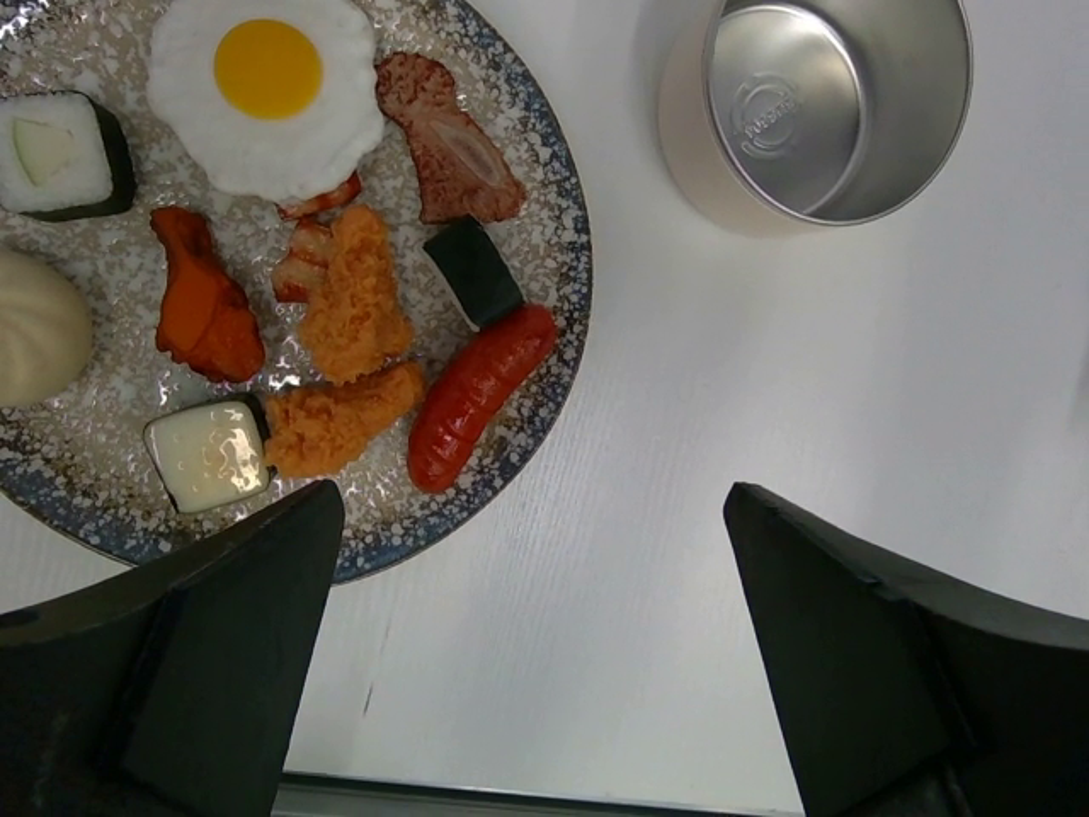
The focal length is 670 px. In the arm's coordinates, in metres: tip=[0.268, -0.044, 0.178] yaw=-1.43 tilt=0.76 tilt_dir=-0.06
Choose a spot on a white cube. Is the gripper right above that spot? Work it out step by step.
White cube: at (206, 453)
Where the gripper would land: (481, 419)
Offset right in the picture ≈ -0.110 m
Offset up in the picture ≈ -0.013 m
Picture right, in the arm's axes = (cos(yaw), sin(yaw)) = (cos(-1.43), sin(-1.43)) = (0.140, -0.990)
Picture up, in the arm's axes = (-sin(yaw), cos(yaw)) = (0.990, 0.140)
Move = offset right × picture right + offset up × picture up = -0.110 × (0.140, -0.990) + (-0.013) × (0.990, 0.140) = (-0.028, 0.107) m
Goal = tip + move = (0.268, -0.044) + (-0.028, 0.107) = (0.240, 0.063) m
Length of the move = √((-0.028)² + 0.107²) = 0.111 m
Lined up (within 0.02 m)? 0.111 ≥ 0.02, so no
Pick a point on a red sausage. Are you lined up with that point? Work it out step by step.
Red sausage: at (480, 397)
Where the gripper would land: (481, 419)
Offset right in the picture ≈ 0.000 m
Offset up in the picture ≈ 0.010 m
Picture right, in the arm's axes = (cos(yaw), sin(yaw)) = (cos(-1.43), sin(-1.43)) = (0.140, -0.990)
Picture up, in the arm's axes = (-sin(yaw), cos(yaw)) = (0.990, 0.140)
Move = offset right × picture right + offset up × picture up = 0.000 × (0.140, -0.990) + 0.010 × (0.990, 0.140) = (0.010, 0.001) m
Goal = tip + move = (0.268, -0.044) + (0.010, 0.001) = (0.278, -0.043) m
Length of the move = √(0.010² + 0.001²) = 0.010 m
Lined up (within 0.02 m)? 0.010 < 0.02, so yes
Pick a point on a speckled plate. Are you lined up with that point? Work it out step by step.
Speckled plate: at (562, 256)
Where the gripper would land: (481, 419)
Offset right in the picture ≈ 0.038 m
Offset up in the picture ≈ 0.070 m
Picture right, in the arm's axes = (cos(yaw), sin(yaw)) = (cos(-1.43), sin(-1.43)) = (0.140, -0.990)
Picture up, in the arm's axes = (-sin(yaw), cos(yaw)) = (0.990, 0.140)
Move = offset right × picture right + offset up × picture up = 0.038 × (0.140, -0.990) + 0.070 × (0.990, 0.140) = (0.075, -0.028) m
Goal = tip + move = (0.268, -0.044) + (0.075, -0.028) = (0.343, -0.072) m
Length of the move = √(0.075² + (-0.028)²) = 0.080 m
Lined up (within 0.02 m)? 0.080 ≥ 0.02, so no
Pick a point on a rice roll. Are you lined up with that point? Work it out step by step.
Rice roll: at (60, 154)
Where the gripper would land: (481, 419)
Offset right in the picture ≈ -0.153 m
Offset up in the picture ≈ 0.101 m
Picture right, in the arm's axes = (cos(yaw), sin(yaw)) = (cos(-1.43), sin(-1.43)) = (0.140, -0.990)
Picture up, in the arm's axes = (-sin(yaw), cos(yaw)) = (0.990, 0.140)
Move = offset right × picture right + offset up × picture up = -0.153 × (0.140, -0.990) + 0.101 × (0.990, 0.140) = (0.079, 0.166) m
Goal = tip + move = (0.268, -0.044) + (0.079, 0.166) = (0.347, 0.122) m
Length of the move = √(0.079² + 0.166²) = 0.184 m
Lined up (within 0.02 m)? 0.184 ≥ 0.02, so no
